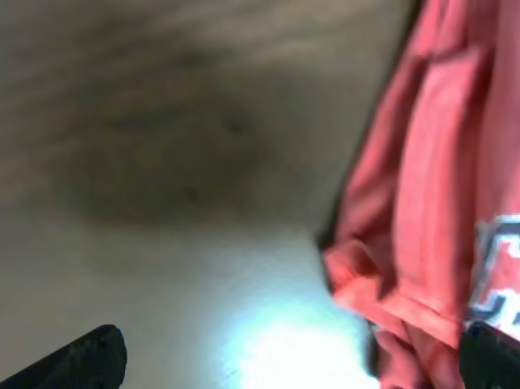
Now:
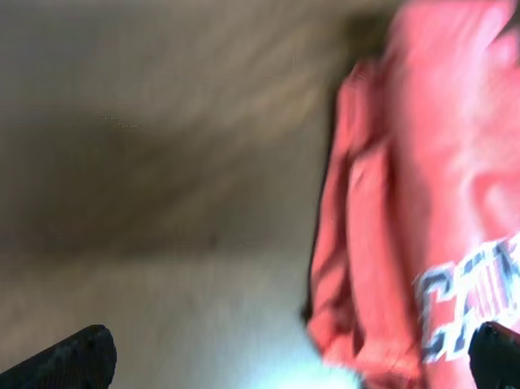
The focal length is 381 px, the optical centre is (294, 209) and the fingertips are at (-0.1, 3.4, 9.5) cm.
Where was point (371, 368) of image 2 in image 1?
[395, 320]
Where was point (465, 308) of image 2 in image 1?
out of view
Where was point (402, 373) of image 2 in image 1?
[435, 334]
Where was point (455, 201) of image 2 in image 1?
out of view
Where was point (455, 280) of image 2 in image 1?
out of view
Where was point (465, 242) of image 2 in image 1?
out of view
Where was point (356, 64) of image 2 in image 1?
out of view
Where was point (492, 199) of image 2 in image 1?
out of view
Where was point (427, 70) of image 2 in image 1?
out of view
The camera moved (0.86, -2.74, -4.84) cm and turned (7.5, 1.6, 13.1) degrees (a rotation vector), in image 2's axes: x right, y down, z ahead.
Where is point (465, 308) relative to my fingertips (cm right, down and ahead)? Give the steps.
In image 1: out of view, so can't triangulate
Depth by eye ≈ 20.4 cm
Right of the camera ≈ 9.3 cm
Down from the camera ≈ 5.4 cm
Offset = (right, down, depth) - fingertips = (9.3, 5.4, 20.4) - (-0.1, 3.4, 9.5) = (9.4, 2.0, 10.9) cm
Between the fingers? no
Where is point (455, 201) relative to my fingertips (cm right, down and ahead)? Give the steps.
In image 1: out of view, so can't triangulate
Depth by eye ≈ 20.4 cm
Right of the camera = (x - centre x) · depth / focal length = (455 - 294) · 20.4 / 381 = 8.6 cm
Down from the camera = (y - centre y) · depth / focal length = (201 - 209) · 20.4 / 381 = -0.4 cm
Offset = (right, down, depth) - fingertips = (8.6, -0.4, 20.4) - (-0.1, 3.4, 9.5) = (8.7, -3.8, 10.9) cm
Between the fingers? no
